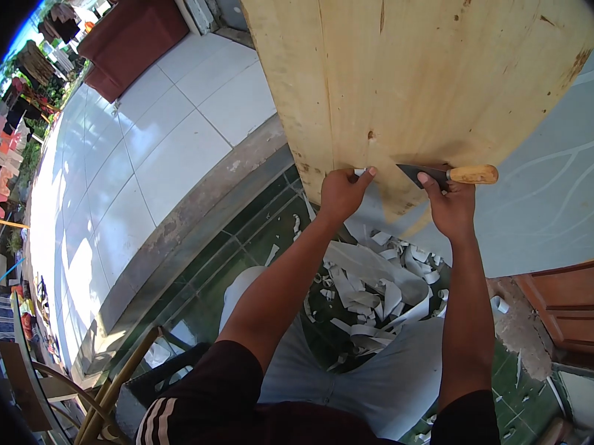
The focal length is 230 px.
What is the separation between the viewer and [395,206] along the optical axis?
1.784 ft

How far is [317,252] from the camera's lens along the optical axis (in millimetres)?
401

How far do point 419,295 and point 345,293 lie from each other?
10.86 inches

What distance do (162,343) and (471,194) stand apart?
1.243 meters

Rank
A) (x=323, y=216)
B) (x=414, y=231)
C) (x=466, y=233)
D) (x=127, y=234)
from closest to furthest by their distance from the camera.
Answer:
(x=466, y=233), (x=323, y=216), (x=414, y=231), (x=127, y=234)

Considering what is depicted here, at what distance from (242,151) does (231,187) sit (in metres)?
0.135

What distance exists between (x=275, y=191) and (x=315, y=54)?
67.3 centimetres

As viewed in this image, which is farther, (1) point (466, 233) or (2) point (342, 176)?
(2) point (342, 176)

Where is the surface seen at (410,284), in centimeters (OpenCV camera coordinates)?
(40.2, 22.4, 72.4)

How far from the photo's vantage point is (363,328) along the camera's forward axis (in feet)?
2.340

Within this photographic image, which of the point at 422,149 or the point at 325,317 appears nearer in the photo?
the point at 422,149

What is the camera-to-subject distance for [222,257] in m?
0.912

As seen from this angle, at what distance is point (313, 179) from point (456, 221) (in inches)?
16.51

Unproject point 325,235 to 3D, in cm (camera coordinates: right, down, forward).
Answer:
(5.0, 2.3, 40.2)

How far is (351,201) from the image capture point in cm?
40.5

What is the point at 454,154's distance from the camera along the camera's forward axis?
27.3cm

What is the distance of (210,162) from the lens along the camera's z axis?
0.747 m

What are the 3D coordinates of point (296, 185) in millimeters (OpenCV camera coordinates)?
(-2, -152, 936)

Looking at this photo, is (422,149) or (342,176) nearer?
(422,149)

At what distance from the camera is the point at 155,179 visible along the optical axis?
0.778 metres

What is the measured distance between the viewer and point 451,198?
28.6 cm

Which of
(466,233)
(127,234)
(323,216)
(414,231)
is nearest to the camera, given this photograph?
(466,233)

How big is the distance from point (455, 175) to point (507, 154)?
0.287 feet
